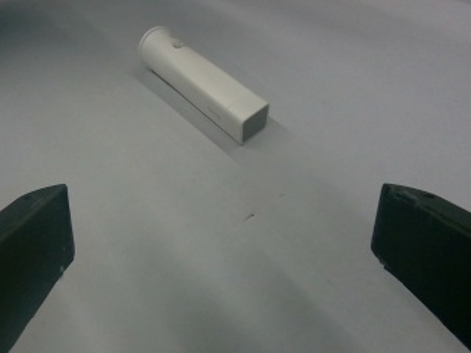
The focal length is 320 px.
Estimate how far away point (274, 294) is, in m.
0.128
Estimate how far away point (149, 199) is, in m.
0.159
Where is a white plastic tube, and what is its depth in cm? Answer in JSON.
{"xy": [231, 106], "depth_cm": 15.7}
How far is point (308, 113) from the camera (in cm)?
17.6
